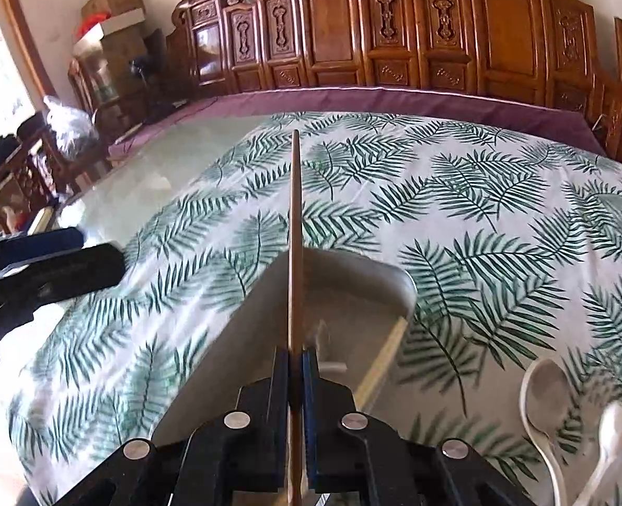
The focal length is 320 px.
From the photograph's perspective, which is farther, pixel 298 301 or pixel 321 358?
pixel 321 358

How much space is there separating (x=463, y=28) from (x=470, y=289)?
110.3 cm

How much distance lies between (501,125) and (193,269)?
878 mm

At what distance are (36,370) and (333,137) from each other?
59.9 centimetres

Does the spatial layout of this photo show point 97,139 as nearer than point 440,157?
No

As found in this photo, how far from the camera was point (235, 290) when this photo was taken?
32.7cm

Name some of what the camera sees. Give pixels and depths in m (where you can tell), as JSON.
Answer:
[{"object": "tray", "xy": [395, 285], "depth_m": 0.248}, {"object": "brown chopstick", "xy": [295, 238]}]

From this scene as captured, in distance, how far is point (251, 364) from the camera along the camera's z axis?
25.6 cm

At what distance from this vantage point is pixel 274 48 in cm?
125.9

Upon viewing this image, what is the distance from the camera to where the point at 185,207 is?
0.48m

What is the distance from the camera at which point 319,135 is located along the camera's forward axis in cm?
57.0

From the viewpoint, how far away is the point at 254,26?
123.6cm

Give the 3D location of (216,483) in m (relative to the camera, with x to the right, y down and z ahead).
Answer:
(-0.020, 0.049, 0.054)

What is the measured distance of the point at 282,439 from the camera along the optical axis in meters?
0.07

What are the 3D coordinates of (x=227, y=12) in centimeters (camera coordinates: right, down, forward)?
(-39.4, -121.5, 124.4)

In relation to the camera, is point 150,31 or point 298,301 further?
point 150,31

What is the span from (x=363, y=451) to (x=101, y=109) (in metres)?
1.87

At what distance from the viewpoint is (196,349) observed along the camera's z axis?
28.0 cm
